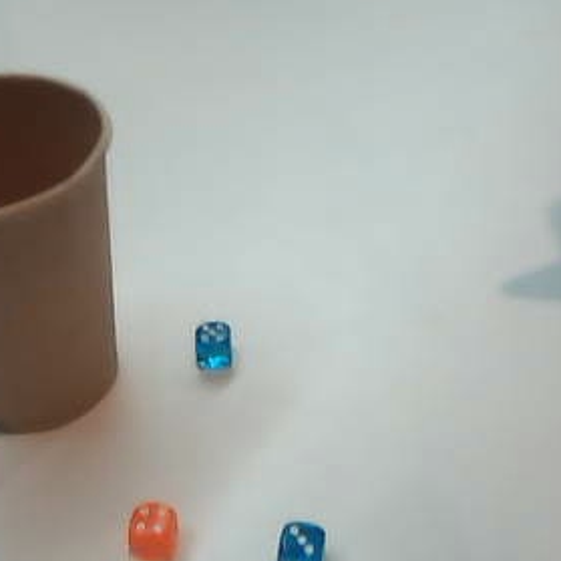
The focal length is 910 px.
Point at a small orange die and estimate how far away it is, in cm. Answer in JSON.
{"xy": [153, 523], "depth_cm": 24.8}
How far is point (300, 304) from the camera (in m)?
0.32
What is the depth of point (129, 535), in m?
0.25
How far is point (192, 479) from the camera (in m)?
0.27
